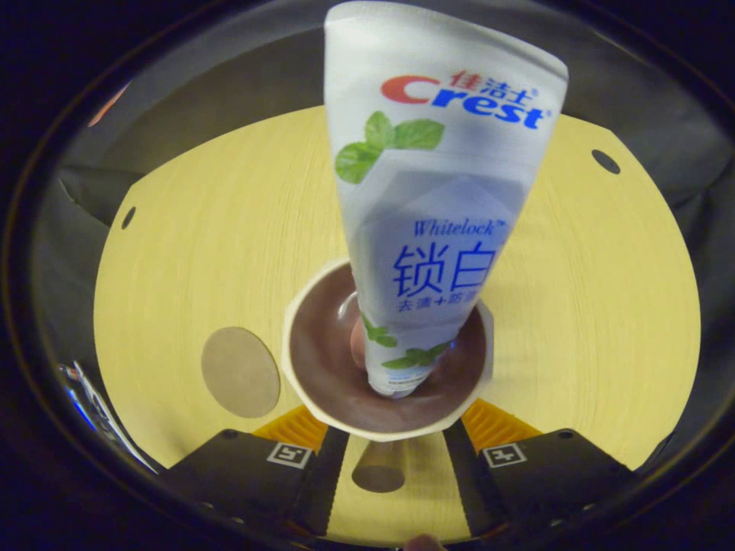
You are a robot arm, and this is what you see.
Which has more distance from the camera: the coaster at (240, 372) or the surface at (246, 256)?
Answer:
The surface at (246, 256)
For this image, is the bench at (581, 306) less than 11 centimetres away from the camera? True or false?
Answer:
False
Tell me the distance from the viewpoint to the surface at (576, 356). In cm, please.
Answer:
About 14.2 centimetres
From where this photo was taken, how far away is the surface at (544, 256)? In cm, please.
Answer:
About 17.3 centimetres
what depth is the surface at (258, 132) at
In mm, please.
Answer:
About 278 millimetres
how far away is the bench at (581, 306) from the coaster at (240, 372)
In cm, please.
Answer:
About 29.2 centimetres
